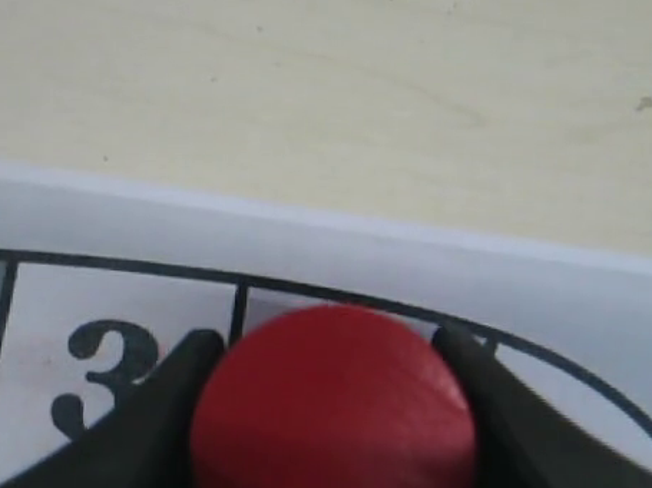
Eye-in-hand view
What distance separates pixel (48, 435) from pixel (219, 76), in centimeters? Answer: 7.8 centimeters
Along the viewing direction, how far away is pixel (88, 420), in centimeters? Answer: 13.5 centimeters
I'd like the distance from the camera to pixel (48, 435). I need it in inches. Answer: 5.3 inches
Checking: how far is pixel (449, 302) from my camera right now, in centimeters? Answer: 14.0 centimeters
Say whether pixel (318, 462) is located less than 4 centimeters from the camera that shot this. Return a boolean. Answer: False
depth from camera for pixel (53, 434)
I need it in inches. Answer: 5.3 inches
